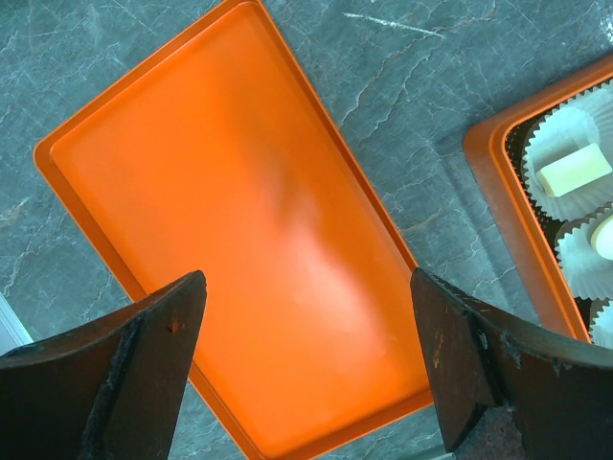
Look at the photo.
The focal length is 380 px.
Depth of the flat orange lid near 239,220 from the viewer? A rough figure will do.
=> 11in
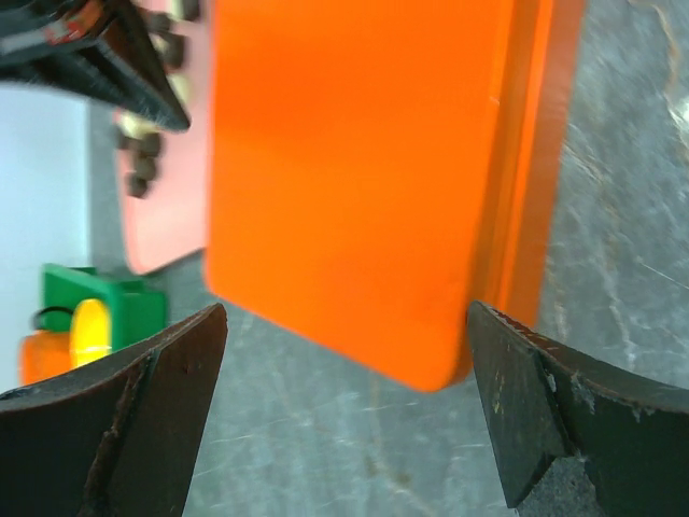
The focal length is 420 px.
Depth of the chocolate near 138,162 from the viewer? A rough figure will do.
=> 18in
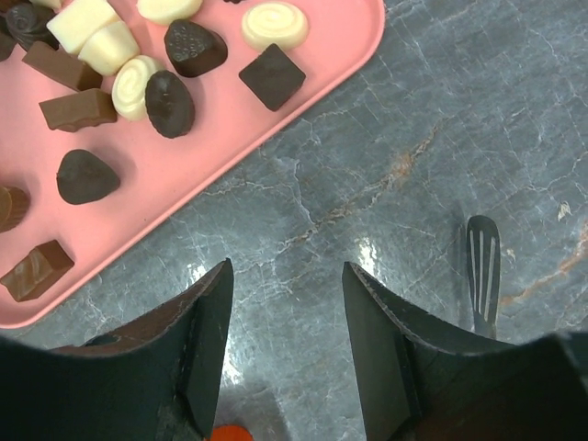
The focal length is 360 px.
Depth of the metal utensil near 482,270 from the viewer? A rough figure will do.
=> 8in
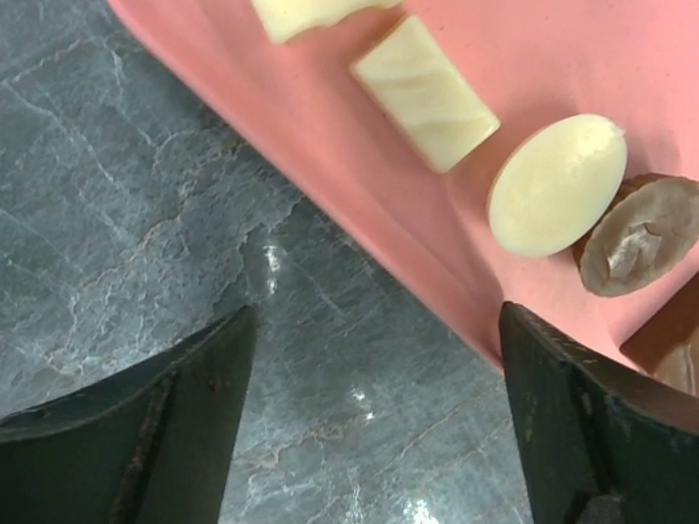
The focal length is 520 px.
Depth of the surface at 36,93 from the viewer? A rough figure will do.
=> 5in
